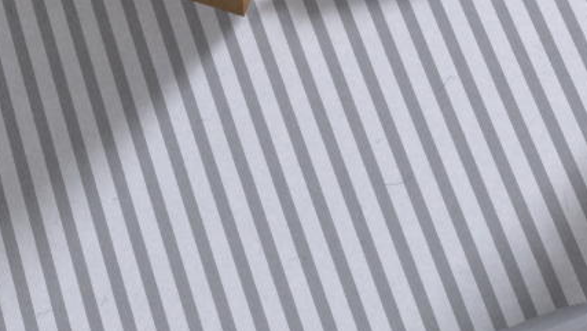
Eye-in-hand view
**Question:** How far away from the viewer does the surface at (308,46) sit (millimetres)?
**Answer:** 212

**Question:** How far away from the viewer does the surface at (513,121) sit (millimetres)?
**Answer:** 209

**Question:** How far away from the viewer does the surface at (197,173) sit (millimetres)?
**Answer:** 204

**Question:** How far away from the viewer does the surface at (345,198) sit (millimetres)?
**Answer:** 204

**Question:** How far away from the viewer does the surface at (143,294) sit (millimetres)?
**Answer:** 197

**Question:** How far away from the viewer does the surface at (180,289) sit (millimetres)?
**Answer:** 198

